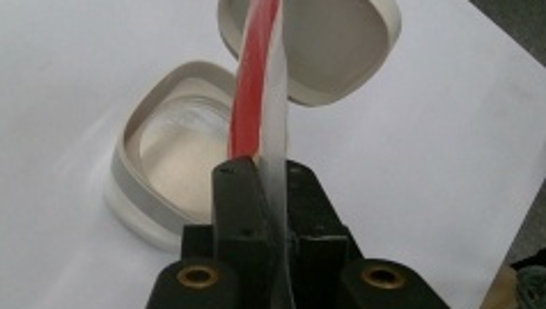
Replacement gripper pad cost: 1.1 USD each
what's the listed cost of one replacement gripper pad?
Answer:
It's listed at 1.1 USD each.
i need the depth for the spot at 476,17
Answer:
463 millimetres.
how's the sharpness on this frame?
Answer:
It's a bit soft and low-res, but the main shapes are still readable.
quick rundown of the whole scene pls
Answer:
Dark gripper jaws at the bottom are holding a thin red and whitish item upright. Behind it, an open pale container and a matching rounded piece that looks like its lid are over a white surface. Darker, greyish floor shows at the right corners.
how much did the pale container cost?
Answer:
Can't tell from a photo.
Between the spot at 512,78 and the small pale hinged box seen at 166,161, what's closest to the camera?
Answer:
The small pale hinged box seen at 166,161.
